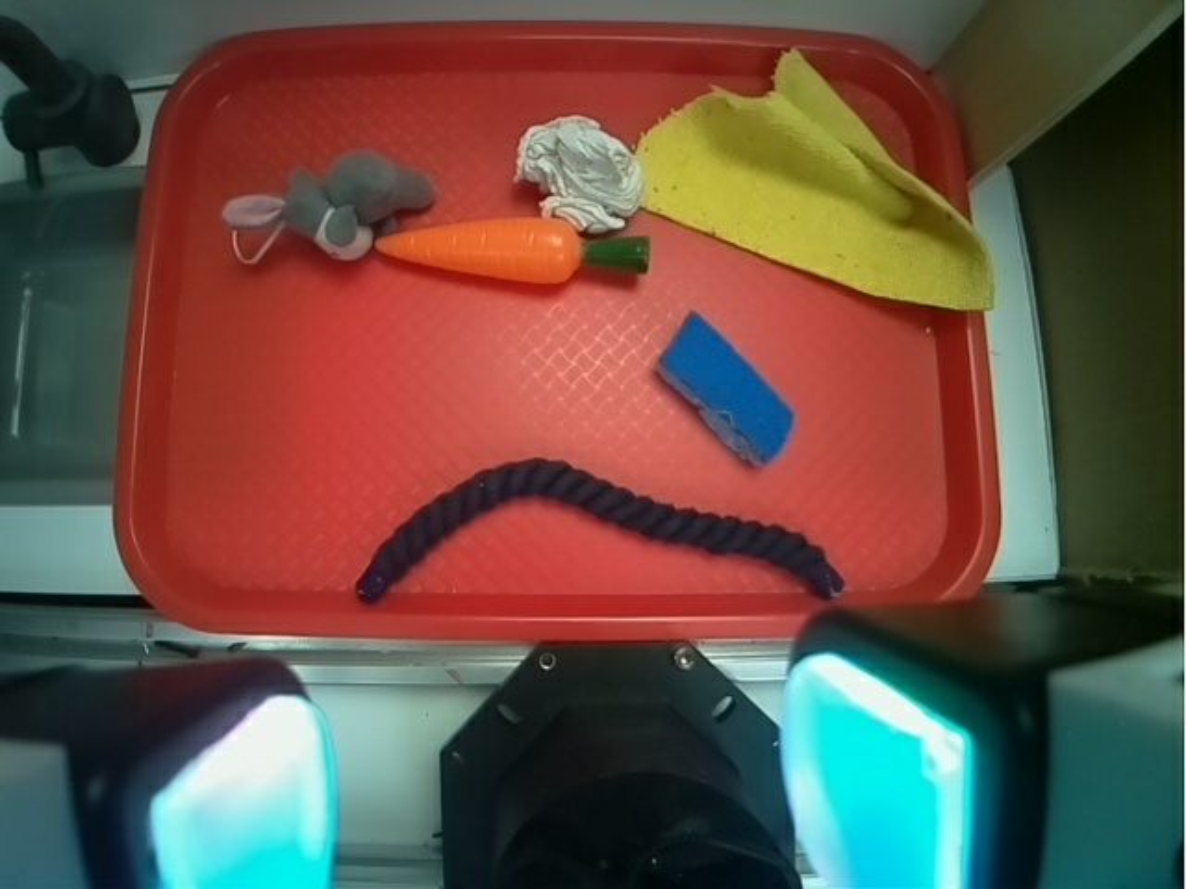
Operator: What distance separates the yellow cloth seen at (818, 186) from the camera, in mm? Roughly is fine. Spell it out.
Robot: three hundred five millimetres
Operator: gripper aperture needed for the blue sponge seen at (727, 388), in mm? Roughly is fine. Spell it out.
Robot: thirty-three millimetres
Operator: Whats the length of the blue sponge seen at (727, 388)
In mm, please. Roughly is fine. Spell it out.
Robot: seventy millimetres
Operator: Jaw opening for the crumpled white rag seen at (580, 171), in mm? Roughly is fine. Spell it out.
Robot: sixty-two millimetres
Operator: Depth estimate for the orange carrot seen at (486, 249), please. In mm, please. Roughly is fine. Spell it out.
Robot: two hundred eighty-one millimetres
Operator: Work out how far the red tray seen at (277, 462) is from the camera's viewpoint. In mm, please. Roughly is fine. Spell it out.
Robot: two hundred ninety-two millimetres
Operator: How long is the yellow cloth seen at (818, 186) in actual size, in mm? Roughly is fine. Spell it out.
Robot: one hundred sixty-one millimetres
